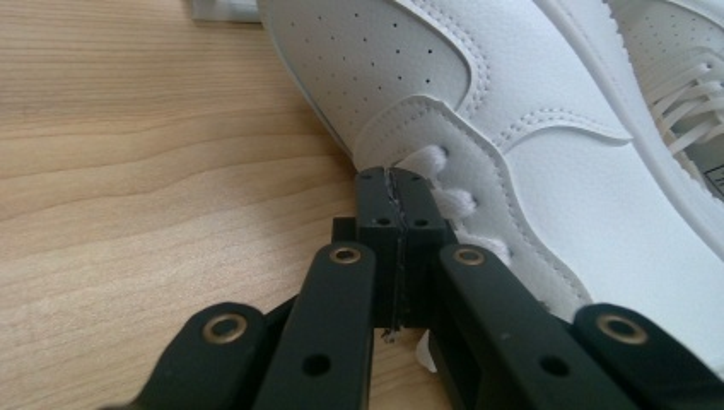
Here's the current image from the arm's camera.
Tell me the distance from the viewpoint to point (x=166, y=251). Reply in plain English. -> Looks like 13.0 cm.
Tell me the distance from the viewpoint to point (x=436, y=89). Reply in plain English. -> Looks like 11.7 cm.
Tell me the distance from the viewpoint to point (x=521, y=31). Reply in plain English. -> Looks like 11.2 cm.
